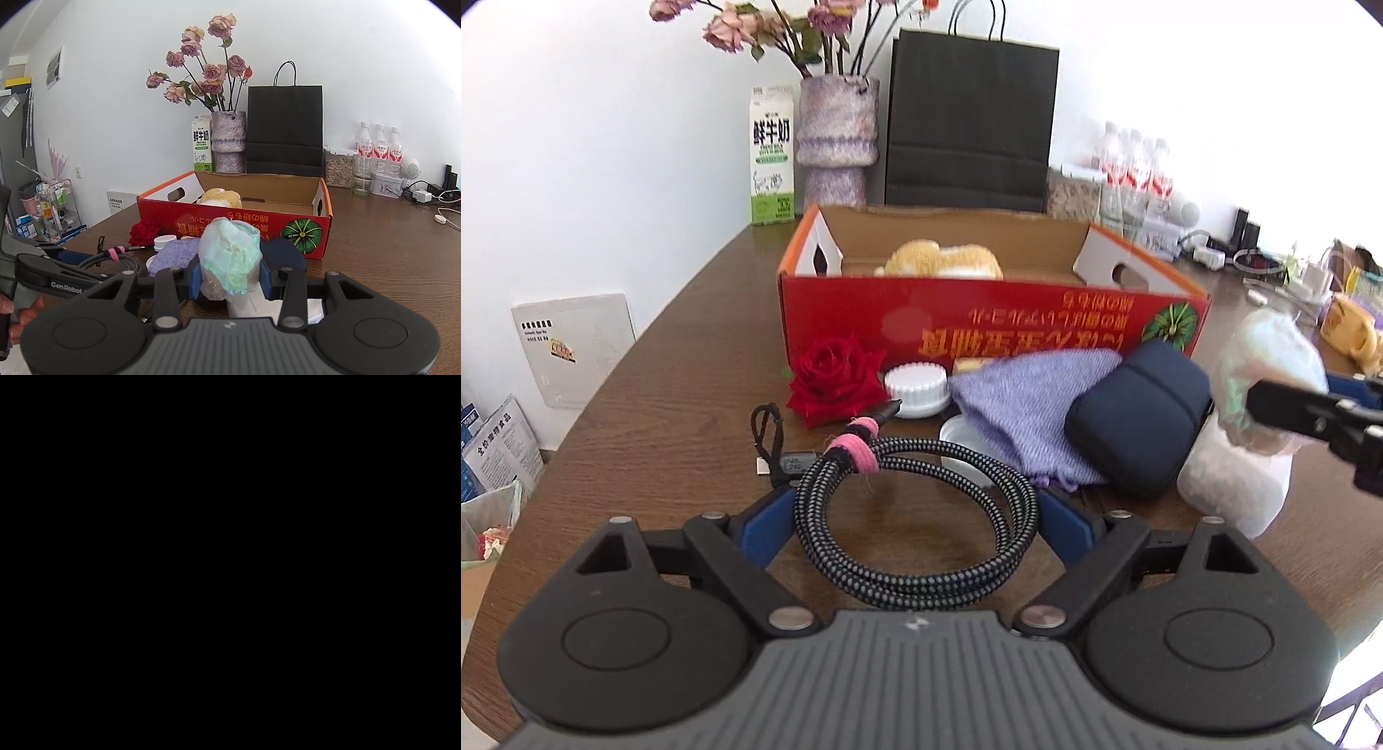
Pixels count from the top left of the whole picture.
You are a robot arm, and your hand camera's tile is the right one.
What's the depth to the white jar lid @ <916, 389>? Give it in m. Round it. Leave out the unit. -> 0.24
Give your best guess for how wide the white jar lid @ <916, 389> is. Give it in m. Round it. Leave out the unit. -> 0.03
